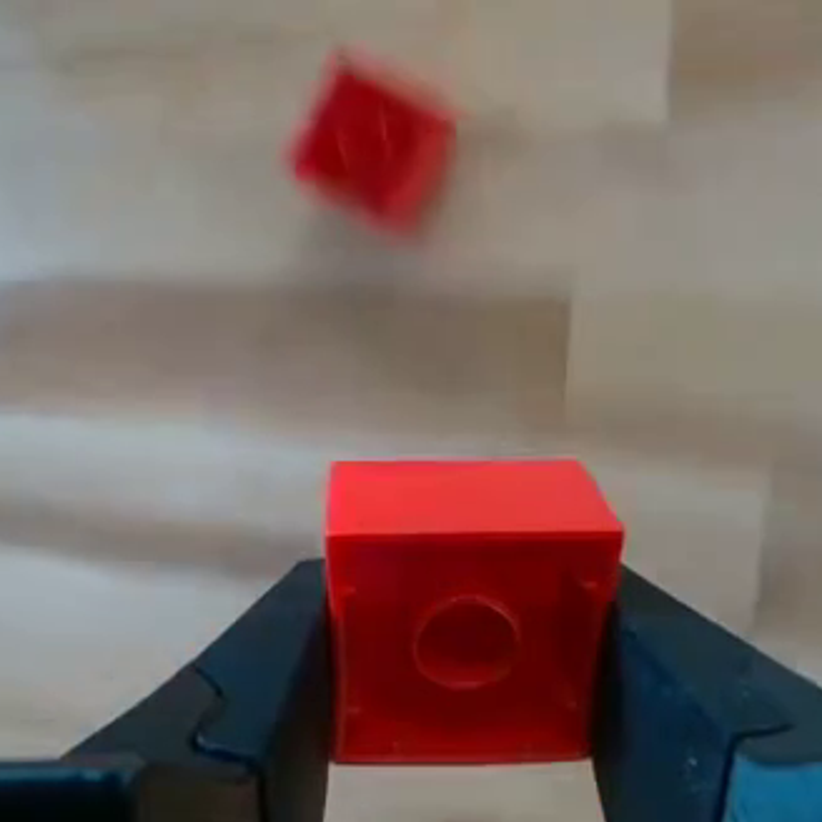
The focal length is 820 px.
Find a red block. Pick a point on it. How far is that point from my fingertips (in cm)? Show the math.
Where the fingertips would meet: pixel (450, 593), depth ≈ 10.9 cm
Red block: pixel (474, 542), depth ≈ 8.5 cm
Ahead = object depth - fingertip depth = 8.5 - 10.9 = -2.4 cm
Right of the fingertips ≈ 0.0 cm
Down from the fingertips ≈ -0.9 cm
Total distance = √(ahead² + right² + down²) = √((-2.4)² + 0.0² + (-0.9)²) = 2.6 cm
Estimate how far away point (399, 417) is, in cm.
22.4
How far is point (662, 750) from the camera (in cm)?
7.1
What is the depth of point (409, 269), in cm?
22.2
